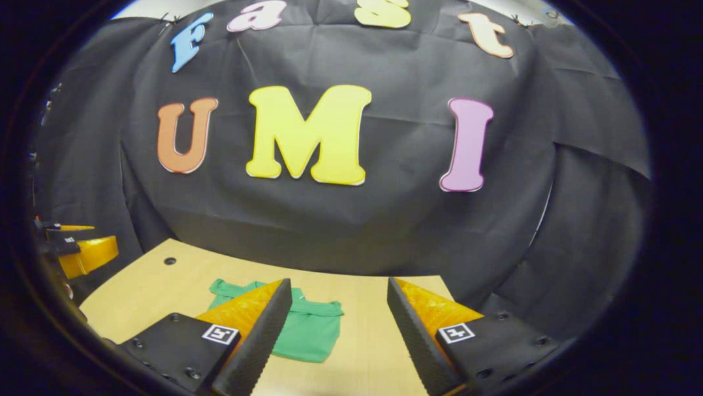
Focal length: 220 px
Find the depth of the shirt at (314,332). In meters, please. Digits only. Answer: 0.398
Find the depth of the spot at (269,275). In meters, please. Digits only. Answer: 0.603
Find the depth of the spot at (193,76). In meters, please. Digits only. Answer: 0.510
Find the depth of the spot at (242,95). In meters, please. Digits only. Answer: 0.526
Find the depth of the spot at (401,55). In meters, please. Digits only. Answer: 0.490
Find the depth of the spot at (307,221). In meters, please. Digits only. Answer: 0.584
